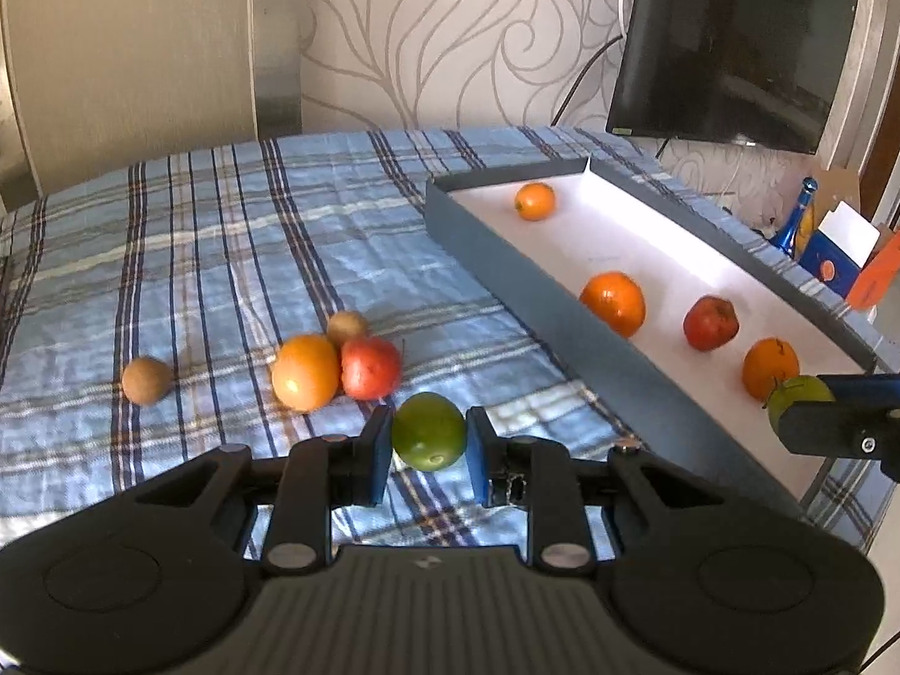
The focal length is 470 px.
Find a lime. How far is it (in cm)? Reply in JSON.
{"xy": [429, 425], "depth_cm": 14.2}
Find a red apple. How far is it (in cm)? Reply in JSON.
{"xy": [712, 321], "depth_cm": 23.2}
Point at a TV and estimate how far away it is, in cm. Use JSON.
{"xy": [740, 30], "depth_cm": 58.6}
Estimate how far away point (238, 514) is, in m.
0.08
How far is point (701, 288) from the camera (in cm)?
31.0
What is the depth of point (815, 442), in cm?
11.1
